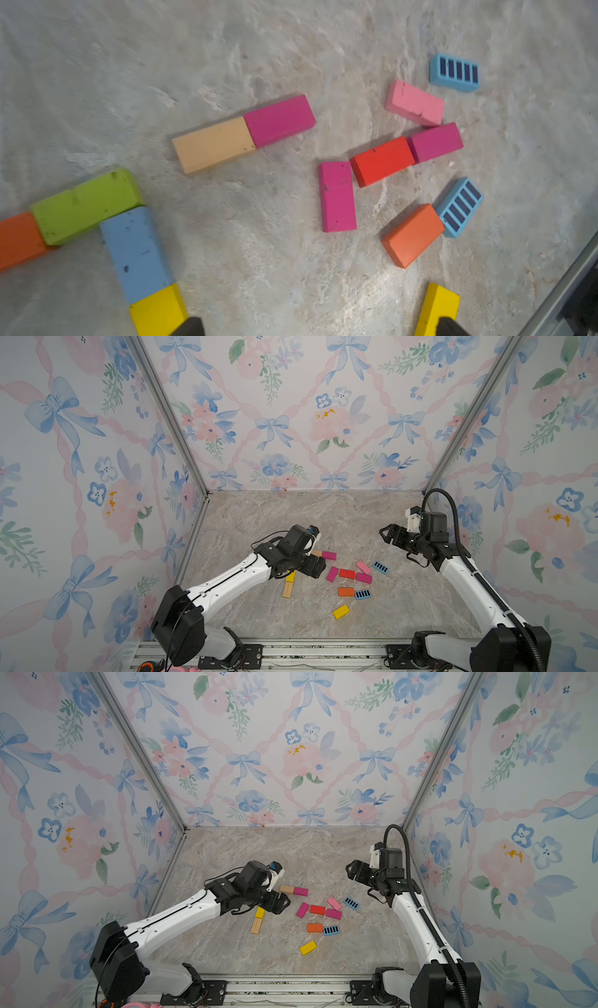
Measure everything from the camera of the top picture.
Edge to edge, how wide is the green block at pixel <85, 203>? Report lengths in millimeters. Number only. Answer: 31
